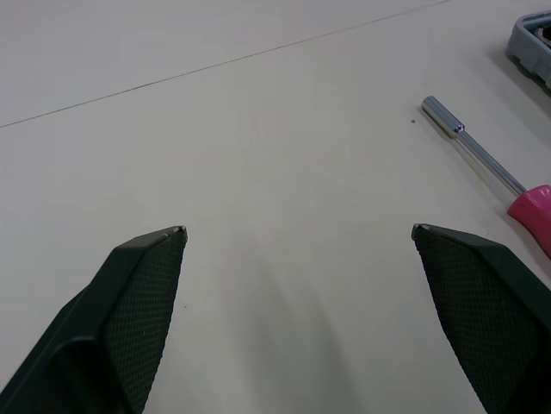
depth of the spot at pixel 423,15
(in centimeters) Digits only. 29
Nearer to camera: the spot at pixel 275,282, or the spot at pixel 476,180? spot at pixel 275,282
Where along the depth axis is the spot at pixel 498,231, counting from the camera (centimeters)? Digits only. 18
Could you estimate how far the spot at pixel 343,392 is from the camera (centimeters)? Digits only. 13
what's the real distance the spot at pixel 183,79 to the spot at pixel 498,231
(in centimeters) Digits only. 23
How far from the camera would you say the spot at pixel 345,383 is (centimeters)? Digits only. 14
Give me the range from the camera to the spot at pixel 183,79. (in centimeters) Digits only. 25
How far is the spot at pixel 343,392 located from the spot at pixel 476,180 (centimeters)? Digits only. 14
